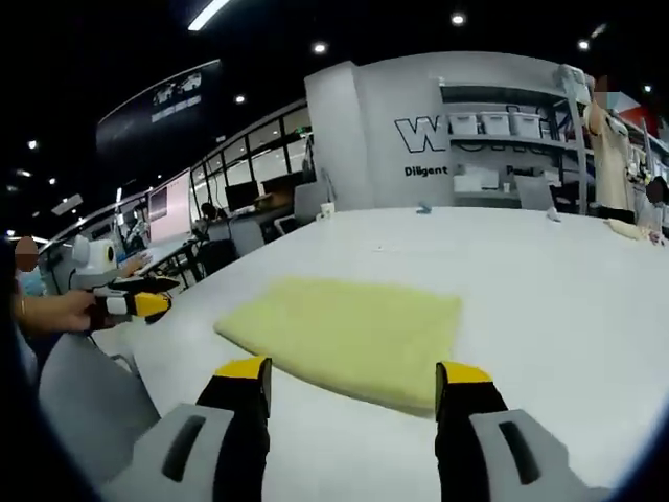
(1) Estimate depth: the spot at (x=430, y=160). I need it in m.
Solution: 2.34
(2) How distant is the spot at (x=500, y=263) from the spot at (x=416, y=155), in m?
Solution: 2.43
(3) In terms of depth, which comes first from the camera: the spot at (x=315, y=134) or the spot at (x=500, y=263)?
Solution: spot at (x=500, y=263)
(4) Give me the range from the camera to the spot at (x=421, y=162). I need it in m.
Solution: 2.39
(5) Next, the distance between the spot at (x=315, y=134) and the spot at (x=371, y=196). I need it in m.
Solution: 1.12
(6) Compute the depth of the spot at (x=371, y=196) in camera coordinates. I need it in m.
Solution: 2.61
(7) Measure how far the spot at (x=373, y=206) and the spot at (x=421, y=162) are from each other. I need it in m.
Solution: 0.83
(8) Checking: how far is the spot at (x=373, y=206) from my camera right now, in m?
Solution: 2.67
